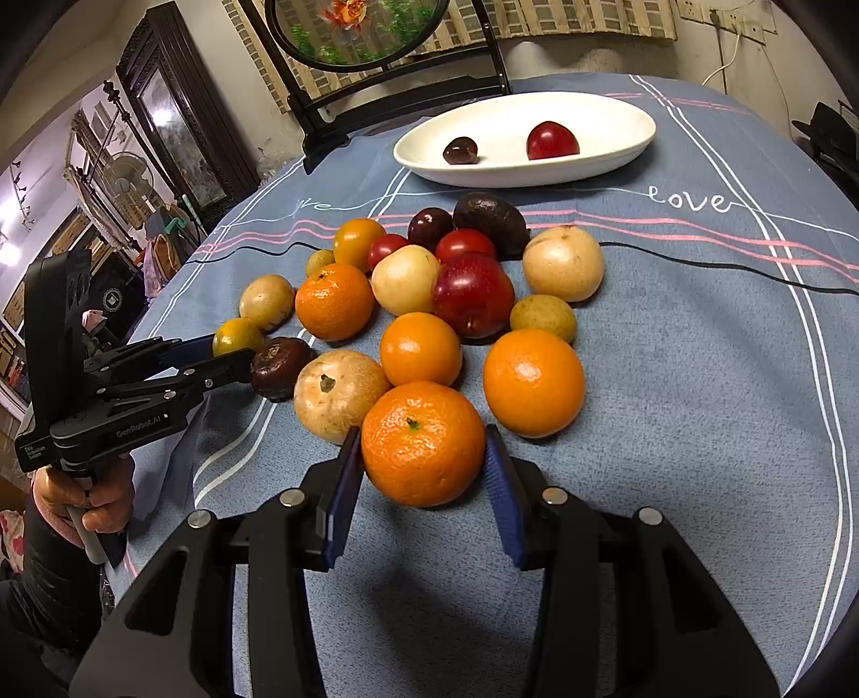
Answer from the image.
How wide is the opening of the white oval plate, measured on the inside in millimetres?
approx. 242 mm

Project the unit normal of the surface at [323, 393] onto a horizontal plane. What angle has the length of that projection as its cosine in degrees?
approx. 84 degrees

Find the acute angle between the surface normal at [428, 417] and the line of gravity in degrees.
approx. 17 degrees

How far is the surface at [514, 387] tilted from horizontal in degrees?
approx. 31 degrees

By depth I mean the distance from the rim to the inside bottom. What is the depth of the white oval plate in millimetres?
approx. 31 mm

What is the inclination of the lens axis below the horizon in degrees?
approx. 49 degrees

